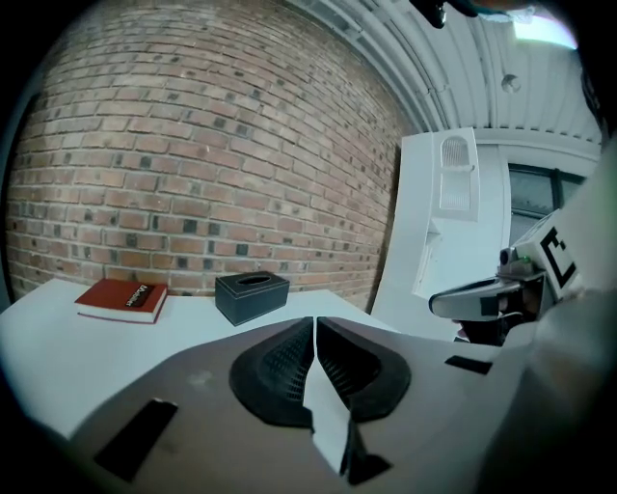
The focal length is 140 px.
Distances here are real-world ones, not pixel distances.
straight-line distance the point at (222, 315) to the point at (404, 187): 1213 mm
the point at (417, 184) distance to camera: 804 mm
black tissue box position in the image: (251, 294)
